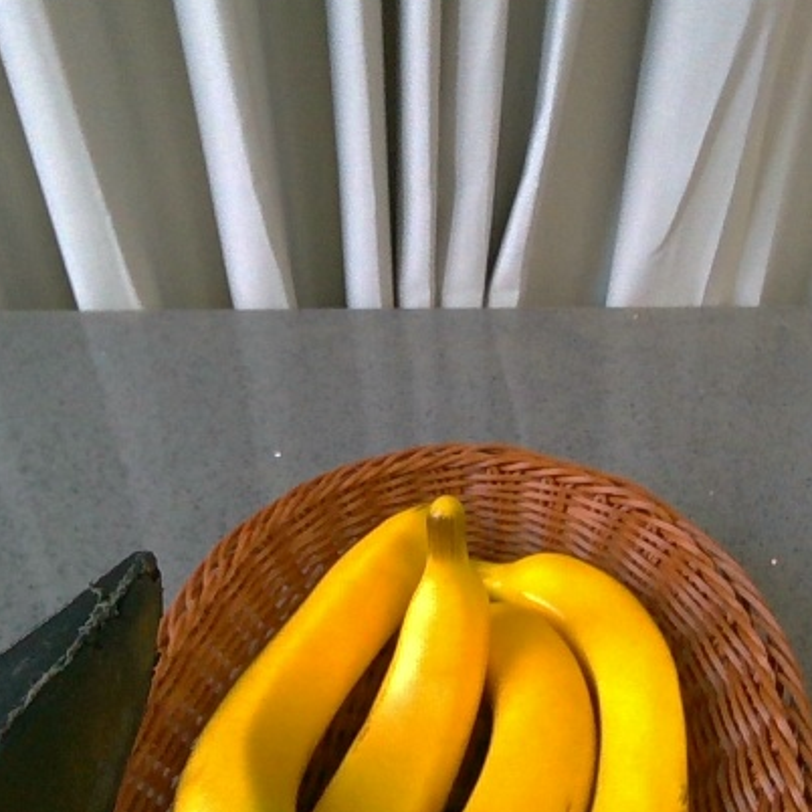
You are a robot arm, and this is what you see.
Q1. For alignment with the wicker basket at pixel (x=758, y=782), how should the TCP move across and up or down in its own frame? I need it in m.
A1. Right by 0.101 meters, down by 0.173 meters.

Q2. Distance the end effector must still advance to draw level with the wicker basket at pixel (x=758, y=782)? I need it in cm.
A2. 9.0 centimeters.

